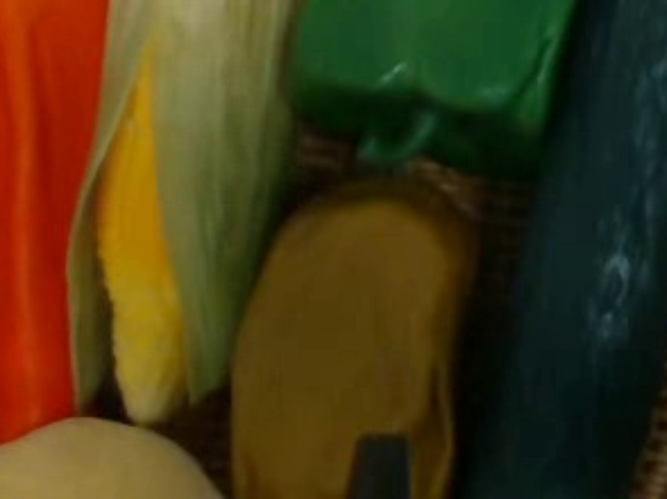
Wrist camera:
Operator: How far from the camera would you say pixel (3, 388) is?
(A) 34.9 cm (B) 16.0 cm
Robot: A
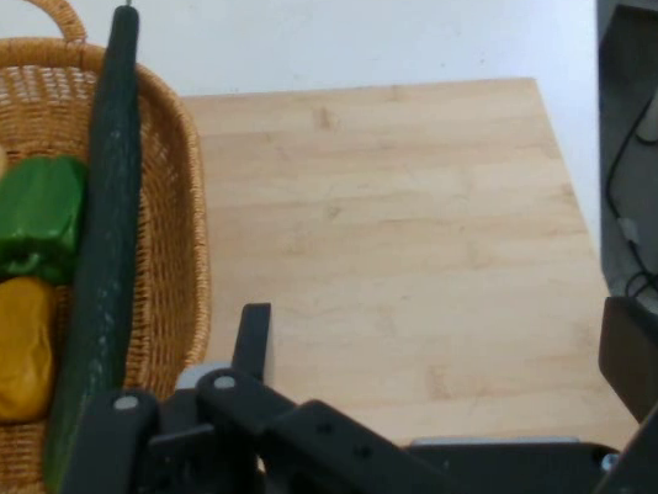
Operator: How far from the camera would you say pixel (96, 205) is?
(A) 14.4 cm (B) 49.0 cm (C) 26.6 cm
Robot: B
